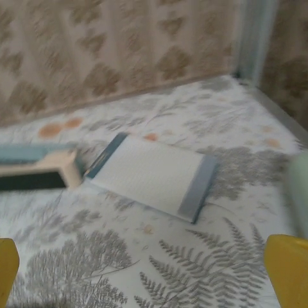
The overall length of the notebook located at (149, 174) works out to 149 mm.
The notebook located at (149, 174) appears at a camera distance of 310 mm.
